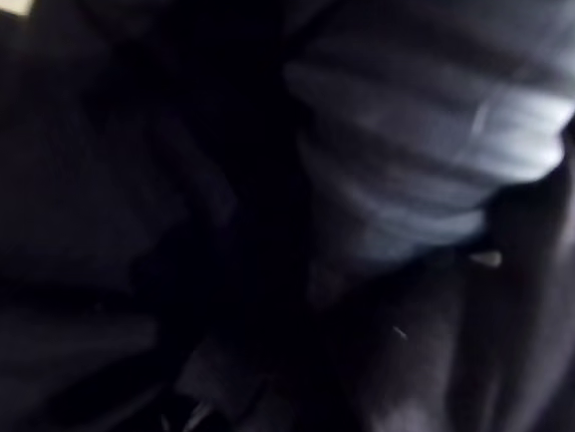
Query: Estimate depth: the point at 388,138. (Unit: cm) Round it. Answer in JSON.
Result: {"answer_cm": 6}
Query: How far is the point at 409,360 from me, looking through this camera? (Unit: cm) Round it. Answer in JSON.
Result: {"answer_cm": 6}
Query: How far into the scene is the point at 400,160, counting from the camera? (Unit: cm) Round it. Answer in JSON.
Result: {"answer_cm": 6}
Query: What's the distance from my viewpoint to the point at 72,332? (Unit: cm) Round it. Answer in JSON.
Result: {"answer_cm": 8}
